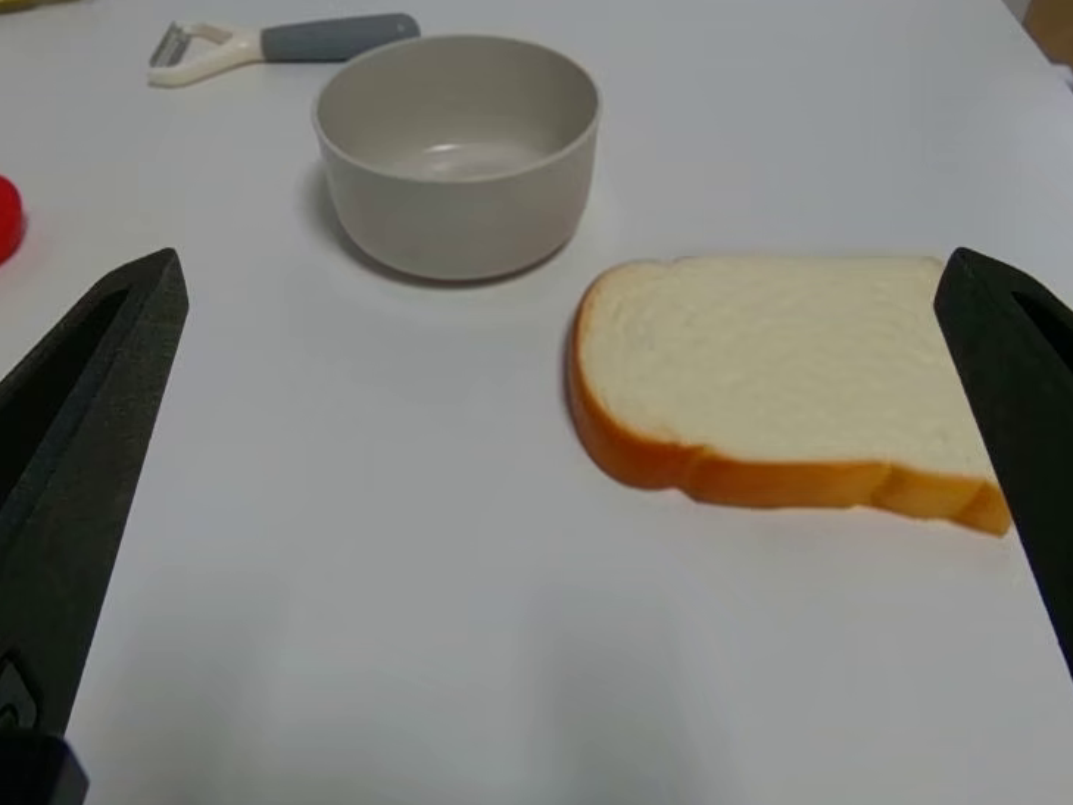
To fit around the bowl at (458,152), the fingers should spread 10 cm.
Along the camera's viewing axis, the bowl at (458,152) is 44 cm out.
